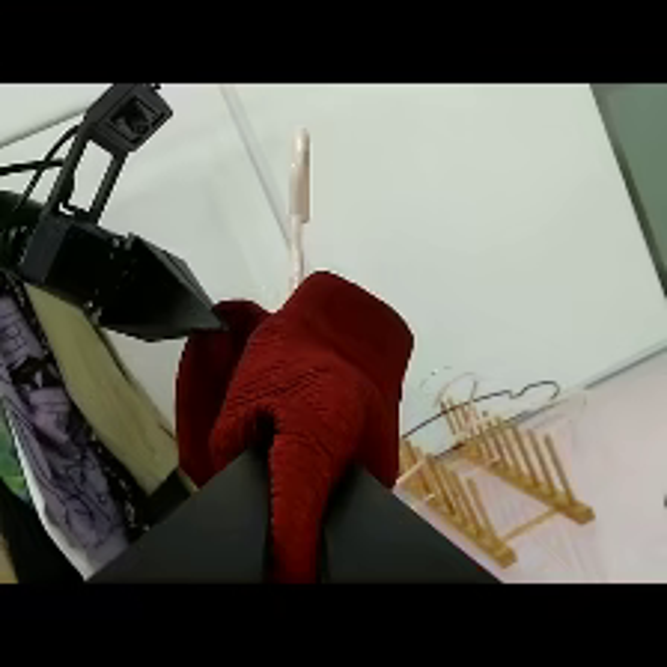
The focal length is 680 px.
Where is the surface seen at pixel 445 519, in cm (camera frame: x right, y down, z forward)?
(21.8, 21.4, 95.6)

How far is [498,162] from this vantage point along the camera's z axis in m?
1.24

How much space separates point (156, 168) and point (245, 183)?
160 millimetres

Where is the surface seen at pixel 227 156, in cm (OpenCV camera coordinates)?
(-11.0, -37.7, 122.3)

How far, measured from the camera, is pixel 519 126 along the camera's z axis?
1.25 meters

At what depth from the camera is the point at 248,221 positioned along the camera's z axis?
1.23 m

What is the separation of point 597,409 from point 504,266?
30.9cm

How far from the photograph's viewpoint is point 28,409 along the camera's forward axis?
1022mm

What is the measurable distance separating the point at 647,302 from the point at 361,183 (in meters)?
0.58

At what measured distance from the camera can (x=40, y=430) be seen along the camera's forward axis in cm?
102.2

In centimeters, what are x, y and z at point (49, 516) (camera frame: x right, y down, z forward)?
(-35.4, 22.1, 100.9)

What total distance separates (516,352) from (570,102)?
46.5 cm

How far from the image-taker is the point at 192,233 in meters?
1.23

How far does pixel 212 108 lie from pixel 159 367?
0.47 m

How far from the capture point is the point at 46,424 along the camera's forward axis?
102.5 centimetres

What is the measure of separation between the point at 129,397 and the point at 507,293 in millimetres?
702

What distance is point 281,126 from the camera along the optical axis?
3.998ft

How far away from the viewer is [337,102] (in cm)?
122.4
